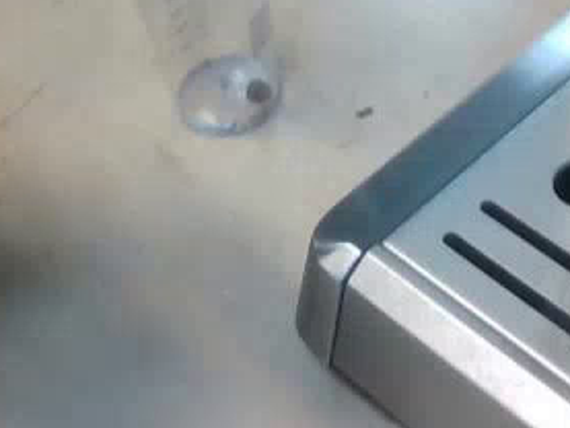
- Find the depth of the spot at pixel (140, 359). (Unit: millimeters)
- It's 410 mm away.
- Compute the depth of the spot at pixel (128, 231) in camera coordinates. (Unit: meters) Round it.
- 0.44 m from the camera.
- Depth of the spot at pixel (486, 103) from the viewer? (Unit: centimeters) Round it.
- It's about 39 cm away.
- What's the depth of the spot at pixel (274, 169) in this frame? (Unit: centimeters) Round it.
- The camera is 45 cm from the spot at pixel (274, 169).
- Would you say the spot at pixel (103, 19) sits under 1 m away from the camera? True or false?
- True
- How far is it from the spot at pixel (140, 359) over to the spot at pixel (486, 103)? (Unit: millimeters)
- 137 mm or so.
